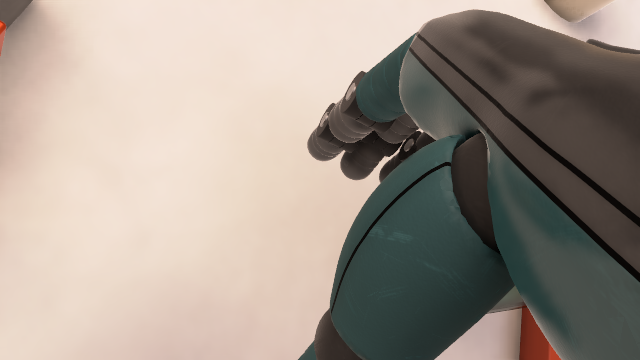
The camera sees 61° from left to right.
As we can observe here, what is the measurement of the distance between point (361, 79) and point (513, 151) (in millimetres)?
102

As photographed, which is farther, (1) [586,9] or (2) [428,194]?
(1) [586,9]

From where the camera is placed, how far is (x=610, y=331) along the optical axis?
6.1cm

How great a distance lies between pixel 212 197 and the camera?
0.345m

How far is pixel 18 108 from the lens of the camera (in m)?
0.297

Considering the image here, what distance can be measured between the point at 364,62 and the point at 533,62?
15.29 inches

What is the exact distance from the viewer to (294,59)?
0.423 metres

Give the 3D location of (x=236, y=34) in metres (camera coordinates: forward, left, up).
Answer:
(0.398, 0.061, 0.107)

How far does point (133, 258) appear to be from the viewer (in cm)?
30.6

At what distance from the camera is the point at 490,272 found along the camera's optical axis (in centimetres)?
8.9

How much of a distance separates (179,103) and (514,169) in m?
0.306

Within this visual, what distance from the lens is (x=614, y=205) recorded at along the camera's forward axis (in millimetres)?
61

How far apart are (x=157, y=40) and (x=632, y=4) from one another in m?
0.817

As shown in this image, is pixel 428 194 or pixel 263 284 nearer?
pixel 428 194

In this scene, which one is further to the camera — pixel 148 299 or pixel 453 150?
pixel 148 299

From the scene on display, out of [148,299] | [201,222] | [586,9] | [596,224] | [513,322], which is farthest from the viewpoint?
[586,9]

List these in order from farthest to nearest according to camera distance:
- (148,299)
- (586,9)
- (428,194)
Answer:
(586,9) → (148,299) → (428,194)

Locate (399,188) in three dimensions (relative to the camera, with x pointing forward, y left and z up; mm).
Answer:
(94, -14, -1)

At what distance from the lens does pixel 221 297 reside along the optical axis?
1.074 ft

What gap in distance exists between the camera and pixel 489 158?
84 mm

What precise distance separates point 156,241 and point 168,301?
35mm

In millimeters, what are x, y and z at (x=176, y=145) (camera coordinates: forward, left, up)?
(343, 90, 22)

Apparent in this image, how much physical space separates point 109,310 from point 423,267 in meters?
0.244
